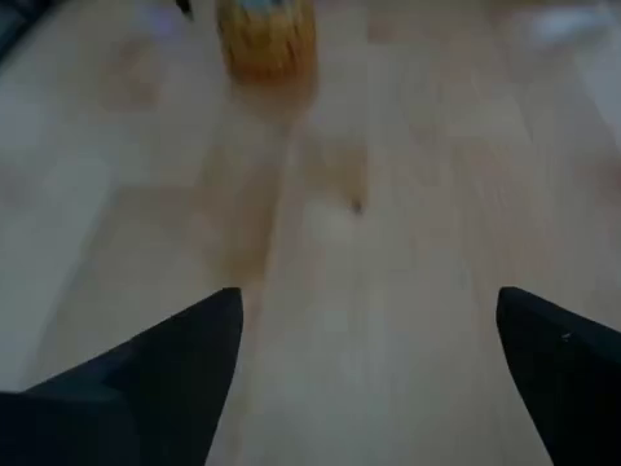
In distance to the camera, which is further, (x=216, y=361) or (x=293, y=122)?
(x=293, y=122)

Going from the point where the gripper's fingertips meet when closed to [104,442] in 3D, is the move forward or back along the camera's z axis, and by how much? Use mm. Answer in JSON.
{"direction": "back", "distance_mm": 53}

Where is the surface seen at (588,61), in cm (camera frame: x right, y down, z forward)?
(17.2, -10.6, 25.1)

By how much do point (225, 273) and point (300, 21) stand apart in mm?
168

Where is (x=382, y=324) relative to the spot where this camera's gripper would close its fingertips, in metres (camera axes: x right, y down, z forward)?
(0.012, 0.016, 0.051)

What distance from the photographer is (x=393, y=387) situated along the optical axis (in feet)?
0.475

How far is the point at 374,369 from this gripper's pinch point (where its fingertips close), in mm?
51

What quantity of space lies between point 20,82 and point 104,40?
0.203 feet

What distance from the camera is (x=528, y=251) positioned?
174mm

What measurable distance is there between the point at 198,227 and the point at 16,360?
8.6cm

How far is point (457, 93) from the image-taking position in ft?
0.788

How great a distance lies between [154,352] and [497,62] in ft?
0.870

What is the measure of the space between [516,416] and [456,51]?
0.221 metres

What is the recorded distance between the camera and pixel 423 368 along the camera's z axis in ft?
0.486

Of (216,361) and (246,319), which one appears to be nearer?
(216,361)

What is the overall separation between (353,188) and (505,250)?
0.243 feet

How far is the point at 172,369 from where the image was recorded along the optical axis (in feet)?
0.236

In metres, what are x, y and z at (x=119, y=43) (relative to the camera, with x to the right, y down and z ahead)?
(-0.134, -0.133, 0.301)

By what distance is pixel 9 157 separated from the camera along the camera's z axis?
238 mm

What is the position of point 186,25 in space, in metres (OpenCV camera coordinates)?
(-0.089, -0.151, 0.308)

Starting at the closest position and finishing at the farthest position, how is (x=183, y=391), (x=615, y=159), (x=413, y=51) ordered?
(x=183, y=391) → (x=615, y=159) → (x=413, y=51)

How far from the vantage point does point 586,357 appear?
2.76 inches

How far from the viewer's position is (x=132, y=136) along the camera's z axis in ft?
0.786

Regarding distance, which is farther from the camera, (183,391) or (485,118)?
(485,118)

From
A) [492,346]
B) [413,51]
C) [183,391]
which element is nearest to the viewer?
[183,391]

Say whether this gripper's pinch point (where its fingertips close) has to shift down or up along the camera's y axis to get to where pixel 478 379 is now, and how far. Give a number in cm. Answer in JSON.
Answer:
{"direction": "down", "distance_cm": 3.2}

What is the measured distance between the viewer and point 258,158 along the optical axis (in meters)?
0.221
